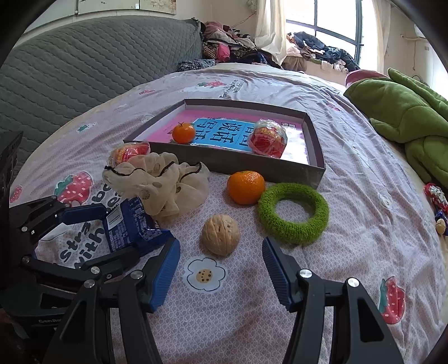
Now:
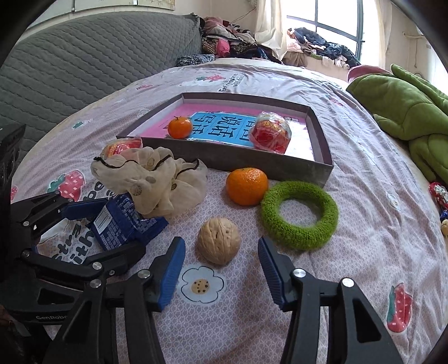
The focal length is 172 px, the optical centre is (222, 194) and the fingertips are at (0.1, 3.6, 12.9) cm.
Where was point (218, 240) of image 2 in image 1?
[221, 233]
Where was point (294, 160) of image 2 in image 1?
[289, 163]
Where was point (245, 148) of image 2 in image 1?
[244, 153]
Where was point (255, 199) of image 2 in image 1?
[253, 198]
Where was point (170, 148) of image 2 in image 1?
[174, 153]
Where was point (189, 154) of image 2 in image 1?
[192, 158]
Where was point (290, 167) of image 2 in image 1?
[285, 170]
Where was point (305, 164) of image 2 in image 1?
[299, 167]
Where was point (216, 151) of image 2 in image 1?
[218, 156]
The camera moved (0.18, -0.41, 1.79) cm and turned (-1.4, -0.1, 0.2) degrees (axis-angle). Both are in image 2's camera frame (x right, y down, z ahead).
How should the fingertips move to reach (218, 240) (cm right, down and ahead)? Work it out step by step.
Same point in image 1: (221, 233)
Lens distortion: small
Corrected for the turn = (221, 233) rotated by (1.4, 0.1, -0.2) degrees = (221, 229)
Shift in y = 229 - 240 = -11 px
Pixels from centre = 229 - 194 = 35 px
Depth = (focal length × move down - pixels from centre × move ahead) / shift = (172 × (-0.41) - 35 × 1.79) / (-11) = (-70.52 - 62.65) / (-11) = -133.17 / (-11) = 12.1 cm
Right of the camera = (x - centre x) × depth / focal length = (218 - 222) × 12.1 / 172 = -0.3 cm
Down from the camera = (y - centre y) × depth / focal length = (240 - 194) × 12.1 / 172 = 3.2 cm
From the fingertips = (right, down, depth) - fingertips = (-0.3, 3.2, 12.1) - (0.1, 3.6, 12.9) = (-0.4, -0.4, -0.8) cm
Between the fingers? yes
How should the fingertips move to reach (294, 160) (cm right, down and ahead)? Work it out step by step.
Same point in image 1: (289, 163)
Lens distortion: small
Corrected for the turn = (289, 163) rotated by (1.4, 0.1, -0.2) degrees = (290, 158)
Shift in x = 290 - 294 = -4 px, too small to triangulate
Depth ≈ 16.2 cm
Right of the camera ≈ 7.4 cm
Down from the camera ≈ -3.5 cm
From the fingertips = (right, down, depth) - fingertips = (7.4, -3.5, 16.2) - (0.1, 3.6, 12.9) = (7.3, -7.1, 3.3) cm
Between the fingers? no
